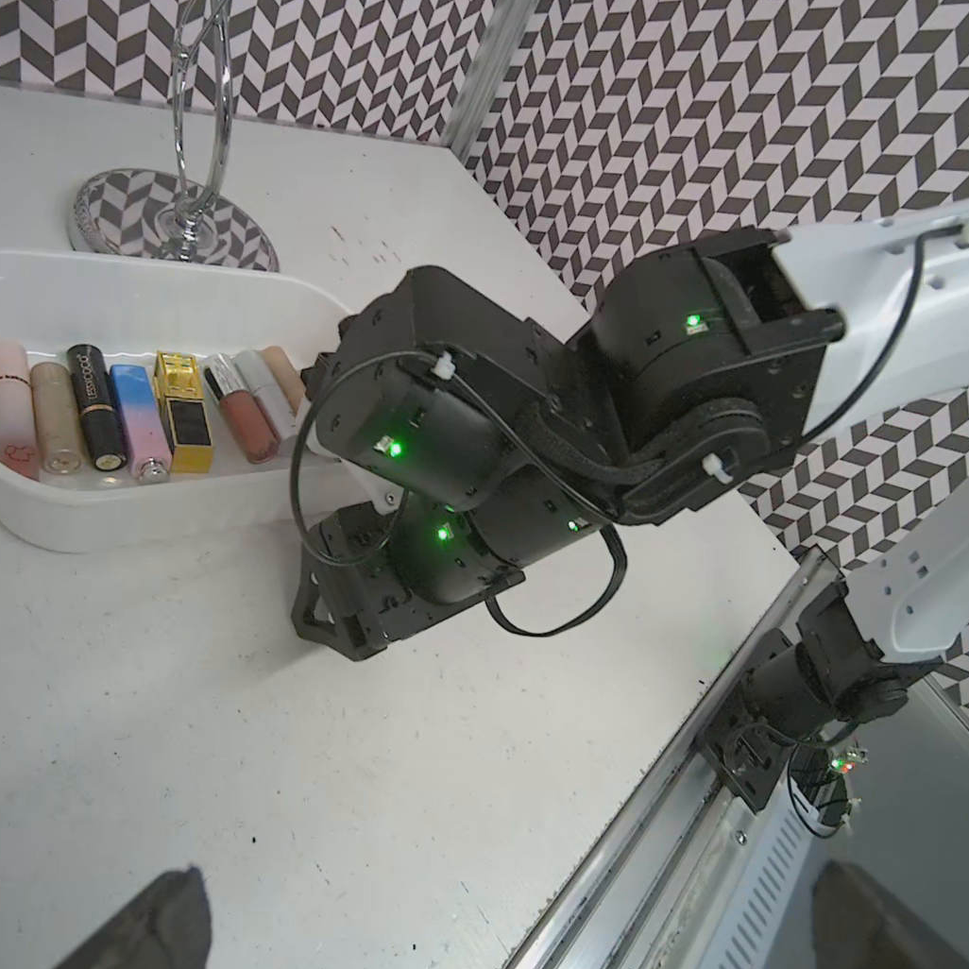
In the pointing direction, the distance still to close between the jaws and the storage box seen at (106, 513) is 23 cm.
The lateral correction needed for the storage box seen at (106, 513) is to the left.
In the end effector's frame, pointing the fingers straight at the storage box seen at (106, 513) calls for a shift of 19 cm left and 6 cm down.
